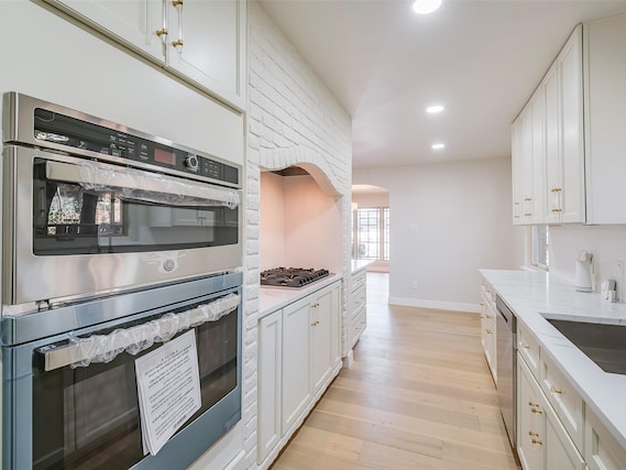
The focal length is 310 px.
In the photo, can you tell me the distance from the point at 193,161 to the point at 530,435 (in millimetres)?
2013

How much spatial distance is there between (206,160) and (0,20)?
1.92 feet

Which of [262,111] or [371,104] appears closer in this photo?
[262,111]

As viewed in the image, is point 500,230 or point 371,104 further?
point 500,230

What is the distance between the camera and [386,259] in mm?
10257

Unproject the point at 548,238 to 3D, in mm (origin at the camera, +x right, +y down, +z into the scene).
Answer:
(2548, 35, 3332)

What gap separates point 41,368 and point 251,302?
91 centimetres

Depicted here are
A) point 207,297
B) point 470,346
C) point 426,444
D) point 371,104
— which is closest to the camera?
point 207,297

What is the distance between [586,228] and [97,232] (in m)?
3.14

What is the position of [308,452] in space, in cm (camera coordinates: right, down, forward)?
(-3, 137, 196)

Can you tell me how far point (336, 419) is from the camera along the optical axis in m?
2.29

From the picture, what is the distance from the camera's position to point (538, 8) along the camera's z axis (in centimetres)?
163

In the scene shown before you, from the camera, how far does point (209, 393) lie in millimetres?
1177

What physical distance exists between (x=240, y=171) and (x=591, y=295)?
2.48 meters

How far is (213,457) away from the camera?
1.22 m

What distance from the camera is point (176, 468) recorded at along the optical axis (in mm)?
1011

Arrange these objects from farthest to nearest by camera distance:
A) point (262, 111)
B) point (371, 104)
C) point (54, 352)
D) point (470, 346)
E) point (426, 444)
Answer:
point (470, 346) > point (371, 104) > point (426, 444) > point (262, 111) > point (54, 352)

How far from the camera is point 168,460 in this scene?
3.22 feet

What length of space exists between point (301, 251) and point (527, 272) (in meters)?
2.49

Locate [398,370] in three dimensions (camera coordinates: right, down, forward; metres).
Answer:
(0.85, 1.33, 3.06)

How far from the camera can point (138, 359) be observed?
2.93ft

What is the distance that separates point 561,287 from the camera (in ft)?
8.05

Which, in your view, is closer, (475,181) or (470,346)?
(470,346)
